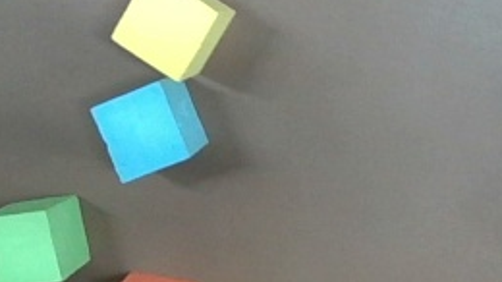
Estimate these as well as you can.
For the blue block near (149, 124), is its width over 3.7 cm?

yep

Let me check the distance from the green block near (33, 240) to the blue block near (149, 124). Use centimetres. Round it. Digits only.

13

